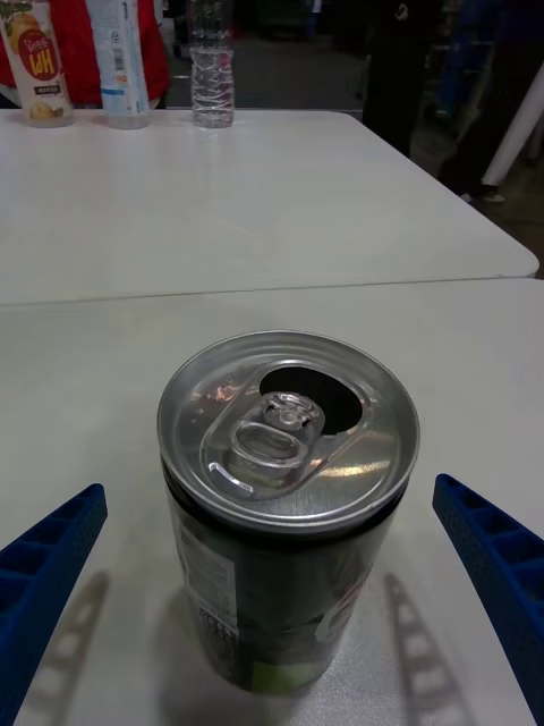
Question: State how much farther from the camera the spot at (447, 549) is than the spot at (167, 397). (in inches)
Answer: 3.3 inches

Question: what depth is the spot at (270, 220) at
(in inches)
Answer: 16.3 inches

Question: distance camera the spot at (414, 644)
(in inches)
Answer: 5.9 inches

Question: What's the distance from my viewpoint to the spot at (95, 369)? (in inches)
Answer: 9.8 inches

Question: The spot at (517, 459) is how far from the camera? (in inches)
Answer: 8.4 inches

